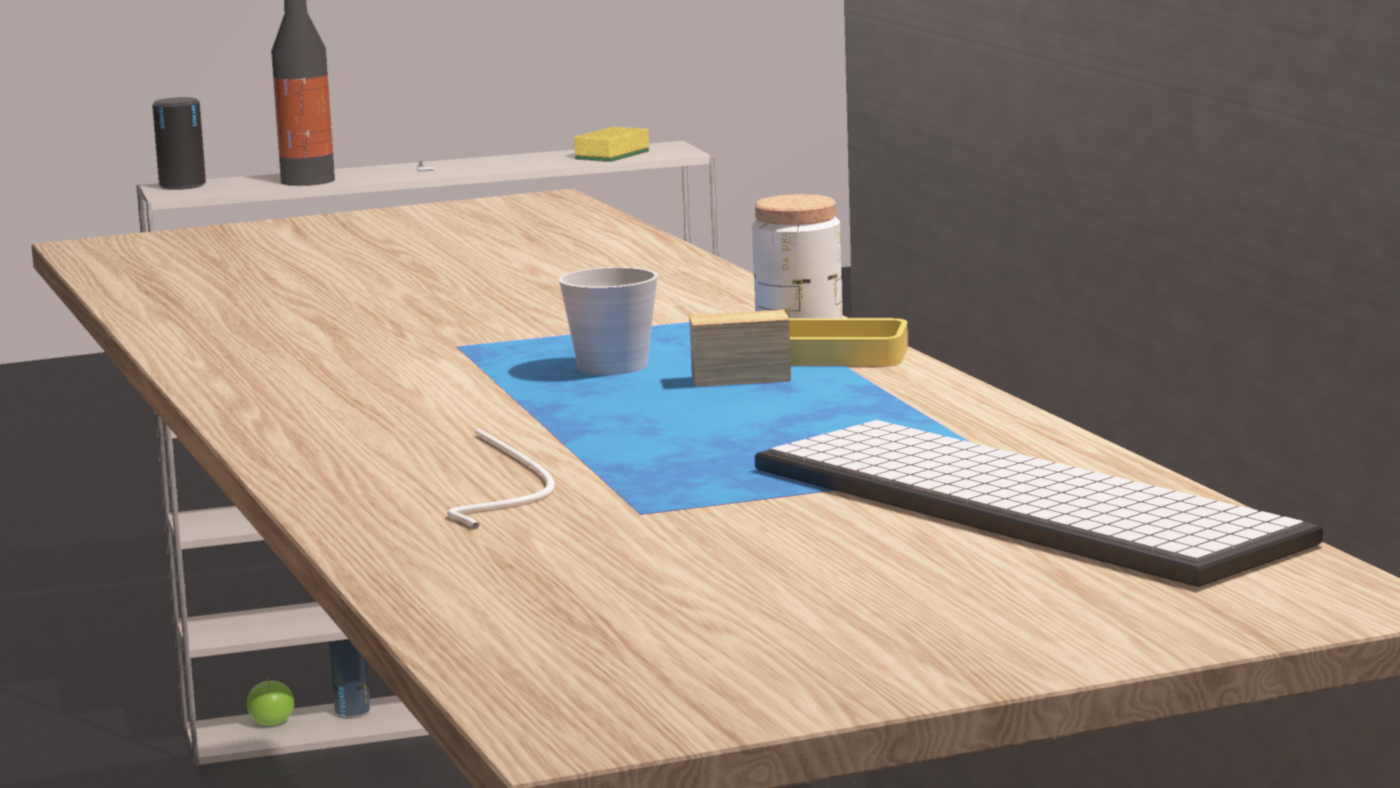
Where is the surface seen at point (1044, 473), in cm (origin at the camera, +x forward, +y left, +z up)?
(212.8, -25.0, -5.8)

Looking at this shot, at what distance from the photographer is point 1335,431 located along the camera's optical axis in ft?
8.66

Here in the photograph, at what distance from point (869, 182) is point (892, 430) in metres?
1.33

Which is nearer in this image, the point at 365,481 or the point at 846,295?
the point at 365,481

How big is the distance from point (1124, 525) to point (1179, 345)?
923 millimetres

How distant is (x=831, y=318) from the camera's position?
2649mm

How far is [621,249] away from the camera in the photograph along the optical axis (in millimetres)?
3102

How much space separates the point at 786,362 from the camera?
2496 mm

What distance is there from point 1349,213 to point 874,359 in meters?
0.44

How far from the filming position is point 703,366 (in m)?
2.49

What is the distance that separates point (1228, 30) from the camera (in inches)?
107.43

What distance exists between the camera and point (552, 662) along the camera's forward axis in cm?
181.7

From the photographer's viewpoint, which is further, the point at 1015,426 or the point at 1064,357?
the point at 1064,357

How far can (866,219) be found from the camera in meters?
3.58

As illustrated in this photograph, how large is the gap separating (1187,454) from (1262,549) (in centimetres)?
96.0

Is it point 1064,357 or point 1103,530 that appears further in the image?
point 1064,357

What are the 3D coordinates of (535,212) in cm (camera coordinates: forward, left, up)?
(333.4, 18.7, 20.7)
